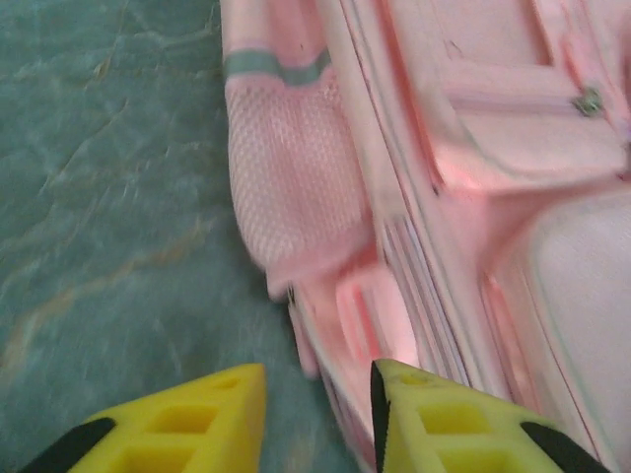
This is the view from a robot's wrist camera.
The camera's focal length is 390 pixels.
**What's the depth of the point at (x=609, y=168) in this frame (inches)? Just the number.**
6.3

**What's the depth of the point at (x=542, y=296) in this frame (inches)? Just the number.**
5.0

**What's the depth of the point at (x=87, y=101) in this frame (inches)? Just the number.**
6.5

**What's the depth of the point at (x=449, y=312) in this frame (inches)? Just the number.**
5.0

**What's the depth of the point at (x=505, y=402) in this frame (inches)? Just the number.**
2.7

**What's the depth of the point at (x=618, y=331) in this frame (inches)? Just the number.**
5.1

